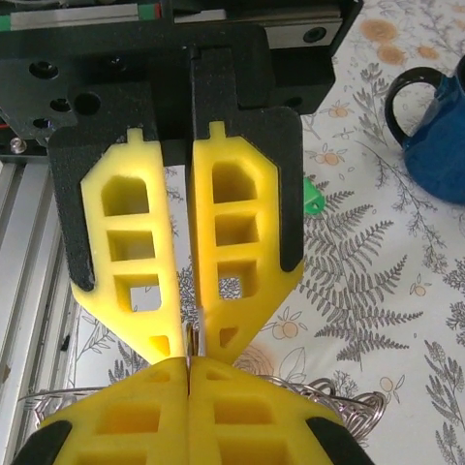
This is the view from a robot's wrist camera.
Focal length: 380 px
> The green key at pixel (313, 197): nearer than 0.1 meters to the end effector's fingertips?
no
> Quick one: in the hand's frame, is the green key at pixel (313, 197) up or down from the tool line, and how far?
0.030 meters down
